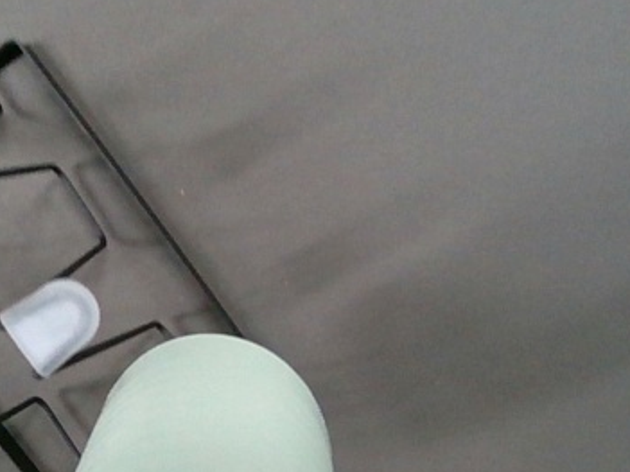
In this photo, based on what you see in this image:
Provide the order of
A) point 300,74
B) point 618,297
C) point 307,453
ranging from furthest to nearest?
point 618,297, point 300,74, point 307,453

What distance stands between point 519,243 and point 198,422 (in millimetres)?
239

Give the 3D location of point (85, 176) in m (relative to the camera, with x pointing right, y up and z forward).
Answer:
(-0.110, 0.028, 0.326)

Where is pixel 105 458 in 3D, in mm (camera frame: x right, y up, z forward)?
(-43, -46, 136)

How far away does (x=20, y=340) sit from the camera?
0.181 meters

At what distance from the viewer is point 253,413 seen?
0.499 ft

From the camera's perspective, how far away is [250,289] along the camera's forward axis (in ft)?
1.107

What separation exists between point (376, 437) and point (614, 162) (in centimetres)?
17.2

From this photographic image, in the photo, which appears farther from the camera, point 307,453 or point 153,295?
point 153,295

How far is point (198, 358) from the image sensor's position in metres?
0.178

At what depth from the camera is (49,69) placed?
32.0 centimetres

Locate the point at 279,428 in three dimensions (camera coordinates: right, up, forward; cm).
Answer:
(-0.8, -4.3, 15.2)

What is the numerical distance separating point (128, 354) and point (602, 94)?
0.832ft

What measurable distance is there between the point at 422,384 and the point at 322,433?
0.189 meters

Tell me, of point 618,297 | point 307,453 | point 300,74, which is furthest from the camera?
point 618,297

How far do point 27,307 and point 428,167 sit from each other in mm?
210

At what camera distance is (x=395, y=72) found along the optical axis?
333mm

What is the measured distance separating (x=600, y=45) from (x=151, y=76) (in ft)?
0.668

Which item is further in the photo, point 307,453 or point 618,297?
point 618,297

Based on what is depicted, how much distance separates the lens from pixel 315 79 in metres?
0.330

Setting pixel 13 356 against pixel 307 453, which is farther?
pixel 13 356

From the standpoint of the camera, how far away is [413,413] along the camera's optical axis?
0.350 metres

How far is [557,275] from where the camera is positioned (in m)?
0.349
